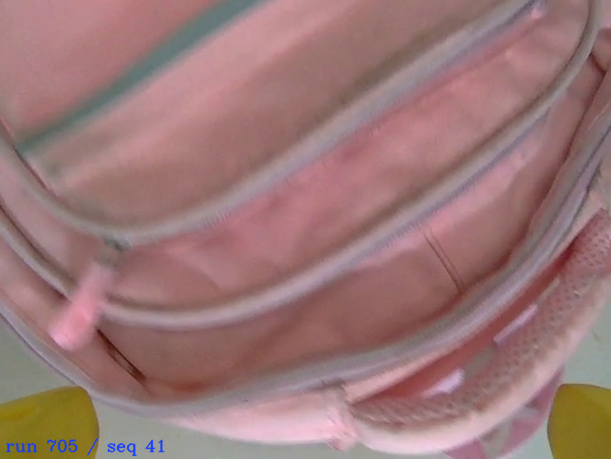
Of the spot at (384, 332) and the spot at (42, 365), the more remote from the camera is the spot at (42, 365).
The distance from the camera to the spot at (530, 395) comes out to 17.6 centimetres.
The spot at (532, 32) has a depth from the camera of 18.1 centimetres.
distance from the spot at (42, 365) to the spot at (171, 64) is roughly 16.4 centimetres
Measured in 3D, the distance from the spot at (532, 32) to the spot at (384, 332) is 12.5 centimetres.
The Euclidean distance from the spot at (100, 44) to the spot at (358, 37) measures 8.8 centimetres.
